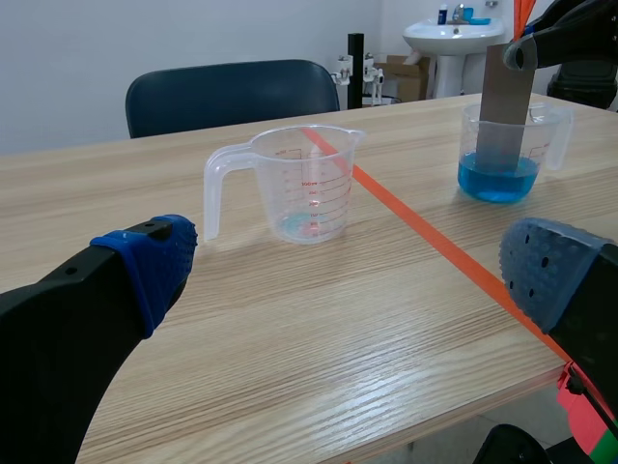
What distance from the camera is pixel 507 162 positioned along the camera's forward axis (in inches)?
14.50

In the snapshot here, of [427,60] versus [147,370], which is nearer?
[147,370]

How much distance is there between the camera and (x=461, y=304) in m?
0.27

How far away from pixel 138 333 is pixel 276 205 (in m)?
0.24

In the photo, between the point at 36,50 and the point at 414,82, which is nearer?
the point at 36,50

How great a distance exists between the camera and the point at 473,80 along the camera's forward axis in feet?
6.01

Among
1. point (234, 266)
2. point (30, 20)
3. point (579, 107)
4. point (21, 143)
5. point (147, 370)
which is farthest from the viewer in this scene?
point (21, 143)

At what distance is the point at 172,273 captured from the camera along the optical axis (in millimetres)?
103

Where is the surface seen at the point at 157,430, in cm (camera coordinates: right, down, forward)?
(-8.1, 10.1, 19.8)

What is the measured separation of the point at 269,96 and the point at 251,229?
483 mm

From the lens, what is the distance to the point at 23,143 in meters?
1.32

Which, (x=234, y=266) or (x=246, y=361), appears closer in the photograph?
(x=246, y=361)

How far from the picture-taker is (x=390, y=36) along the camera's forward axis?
5.680 ft

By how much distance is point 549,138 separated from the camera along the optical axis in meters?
0.35

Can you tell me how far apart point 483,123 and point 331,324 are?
9.71 inches

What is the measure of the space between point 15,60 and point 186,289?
138.8cm

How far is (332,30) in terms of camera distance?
159.9cm

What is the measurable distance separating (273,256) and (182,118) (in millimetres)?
512

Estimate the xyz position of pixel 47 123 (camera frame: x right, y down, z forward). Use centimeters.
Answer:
(-93.2, -40.8, 132.4)

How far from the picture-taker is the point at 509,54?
0.33 m

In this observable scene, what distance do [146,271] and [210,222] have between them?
0.855 ft

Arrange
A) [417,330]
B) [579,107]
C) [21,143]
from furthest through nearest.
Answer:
1. [21,143]
2. [579,107]
3. [417,330]

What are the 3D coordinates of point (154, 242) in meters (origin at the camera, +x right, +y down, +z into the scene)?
(-0.039, 0.001, 0.094)
